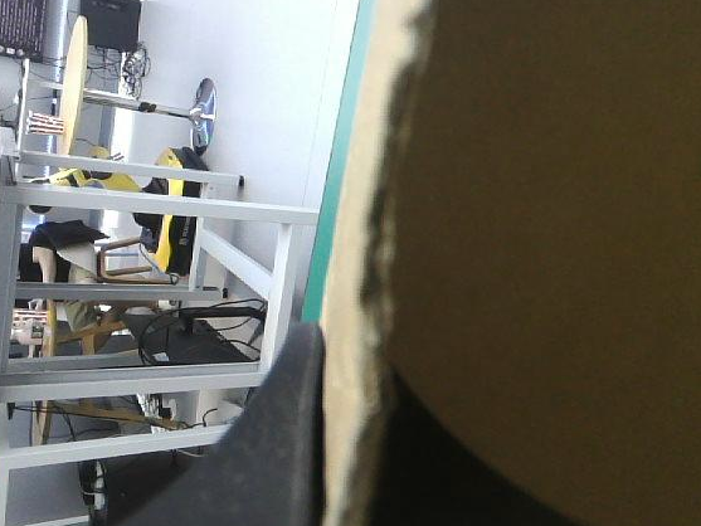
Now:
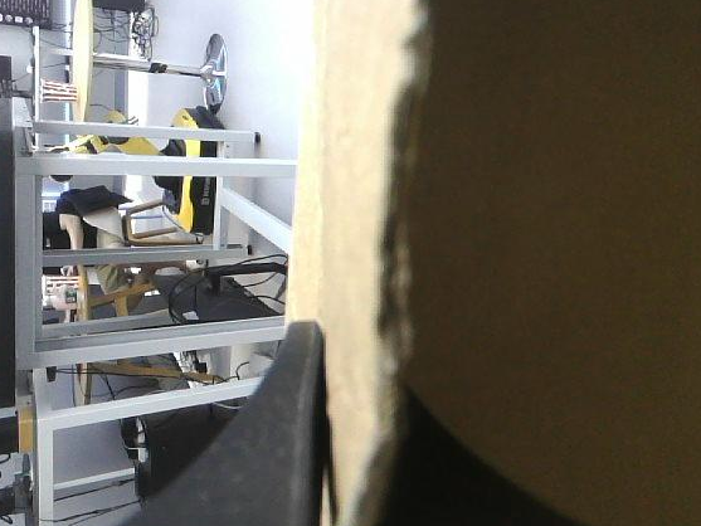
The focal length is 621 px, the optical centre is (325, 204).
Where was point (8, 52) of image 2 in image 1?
out of view
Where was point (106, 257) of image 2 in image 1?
[77, 292]
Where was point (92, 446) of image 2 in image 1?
[47, 490]
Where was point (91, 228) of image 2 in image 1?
[64, 262]
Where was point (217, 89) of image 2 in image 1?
[204, 132]
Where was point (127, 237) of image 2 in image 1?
[100, 273]
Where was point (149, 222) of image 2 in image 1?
[123, 259]
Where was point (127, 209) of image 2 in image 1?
[103, 245]
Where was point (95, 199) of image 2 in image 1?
[70, 233]
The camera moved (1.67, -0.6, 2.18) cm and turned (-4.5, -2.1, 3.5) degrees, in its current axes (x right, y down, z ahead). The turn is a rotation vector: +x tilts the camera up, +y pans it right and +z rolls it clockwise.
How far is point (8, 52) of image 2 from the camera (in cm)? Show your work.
Match in image 1: out of view, so can't triangulate
Depth by eye ≈ 472.0 cm
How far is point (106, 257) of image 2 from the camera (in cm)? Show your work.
Match in image 1: (77, 292)
Lens distortion: small
With the camera's turn undone = (77, 292) rotated by (4.5, 2.1, -3.5) degrees = (109, 256)
Disparity in x = 109 - 106 = 3 px, too small to triangulate
Depth by eye ≈ 319.6 cm
